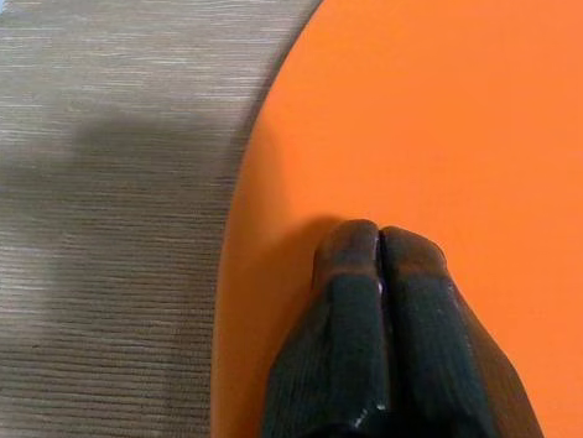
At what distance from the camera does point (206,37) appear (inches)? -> 7.2 in.
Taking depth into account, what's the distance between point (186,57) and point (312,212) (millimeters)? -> 92 mm.
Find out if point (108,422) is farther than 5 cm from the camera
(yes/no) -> Yes.
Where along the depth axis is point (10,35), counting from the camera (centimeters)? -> 20.4 cm.
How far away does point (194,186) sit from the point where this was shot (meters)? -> 0.141 m.
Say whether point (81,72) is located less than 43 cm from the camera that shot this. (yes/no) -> Yes.
